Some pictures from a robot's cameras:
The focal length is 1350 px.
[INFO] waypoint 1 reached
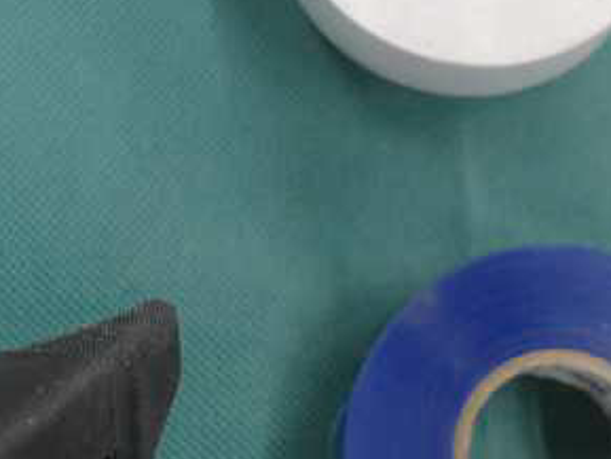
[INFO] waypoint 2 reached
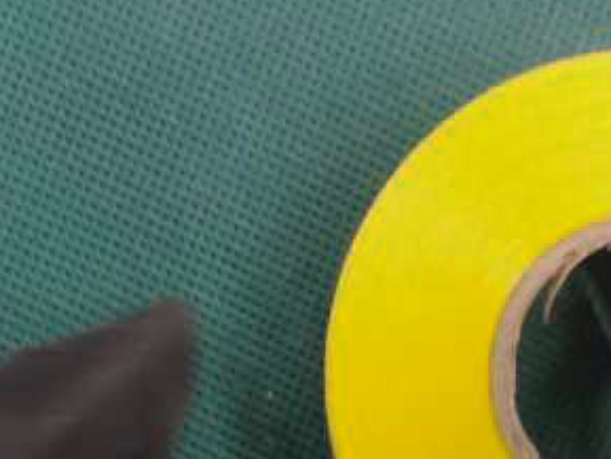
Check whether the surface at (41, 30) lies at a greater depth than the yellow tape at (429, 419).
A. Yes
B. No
A.
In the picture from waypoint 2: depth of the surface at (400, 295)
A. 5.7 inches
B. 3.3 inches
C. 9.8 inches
A.
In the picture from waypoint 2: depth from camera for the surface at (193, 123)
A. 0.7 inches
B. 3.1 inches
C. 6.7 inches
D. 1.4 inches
C.
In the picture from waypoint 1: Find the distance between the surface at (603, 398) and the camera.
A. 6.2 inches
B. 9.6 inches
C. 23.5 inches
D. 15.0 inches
B.
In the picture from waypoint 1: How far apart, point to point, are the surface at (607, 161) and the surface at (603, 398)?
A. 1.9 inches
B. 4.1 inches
A.
